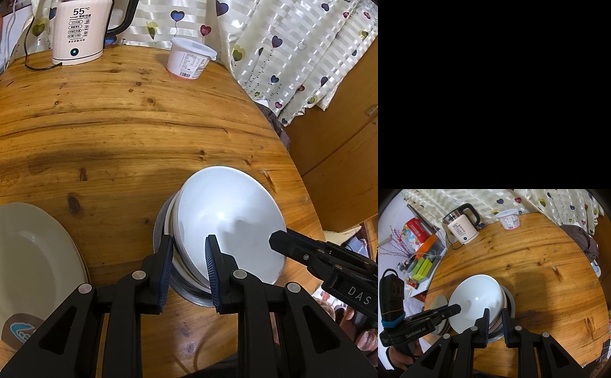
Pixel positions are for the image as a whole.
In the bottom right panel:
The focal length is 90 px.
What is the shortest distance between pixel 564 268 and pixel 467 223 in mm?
526

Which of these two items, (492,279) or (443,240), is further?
(443,240)

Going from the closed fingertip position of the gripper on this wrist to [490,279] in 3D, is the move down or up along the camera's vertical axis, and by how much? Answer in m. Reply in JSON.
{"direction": "up", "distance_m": 0.051}

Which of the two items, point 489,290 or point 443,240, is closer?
point 489,290

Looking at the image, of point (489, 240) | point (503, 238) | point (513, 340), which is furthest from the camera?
point (489, 240)

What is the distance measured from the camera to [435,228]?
58.3cm

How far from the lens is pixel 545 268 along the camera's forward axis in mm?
198

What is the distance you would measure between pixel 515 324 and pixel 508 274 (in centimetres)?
17.5

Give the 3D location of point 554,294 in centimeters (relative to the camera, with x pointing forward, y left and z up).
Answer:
(16.1, -13.0, -1.4)

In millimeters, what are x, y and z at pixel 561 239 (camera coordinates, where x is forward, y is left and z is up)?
(212, -235, 167)

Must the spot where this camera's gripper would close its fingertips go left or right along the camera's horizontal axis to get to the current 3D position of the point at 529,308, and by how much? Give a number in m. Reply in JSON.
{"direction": "right", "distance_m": 0.072}

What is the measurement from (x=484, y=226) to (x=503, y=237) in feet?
1.064

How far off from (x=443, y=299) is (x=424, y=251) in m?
0.617

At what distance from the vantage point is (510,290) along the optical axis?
216mm

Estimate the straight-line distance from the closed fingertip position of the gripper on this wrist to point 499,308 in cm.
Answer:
1.1

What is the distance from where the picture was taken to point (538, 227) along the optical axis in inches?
11.60

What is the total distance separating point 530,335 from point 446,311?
132 millimetres

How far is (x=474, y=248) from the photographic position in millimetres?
410

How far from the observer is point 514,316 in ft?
0.471

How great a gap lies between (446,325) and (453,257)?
408 mm

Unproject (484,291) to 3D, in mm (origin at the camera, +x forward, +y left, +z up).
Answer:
(176, 20, -8)

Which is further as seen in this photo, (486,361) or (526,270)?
(526,270)

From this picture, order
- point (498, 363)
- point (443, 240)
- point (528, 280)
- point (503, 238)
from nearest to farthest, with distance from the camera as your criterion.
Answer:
point (498, 363) → point (528, 280) → point (503, 238) → point (443, 240)

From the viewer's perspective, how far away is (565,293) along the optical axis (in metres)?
0.149

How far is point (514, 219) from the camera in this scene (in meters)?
0.308

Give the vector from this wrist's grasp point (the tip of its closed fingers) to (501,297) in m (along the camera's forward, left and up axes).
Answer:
(0.002, -0.009, 0.022)

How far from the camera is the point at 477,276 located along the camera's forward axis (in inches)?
6.72
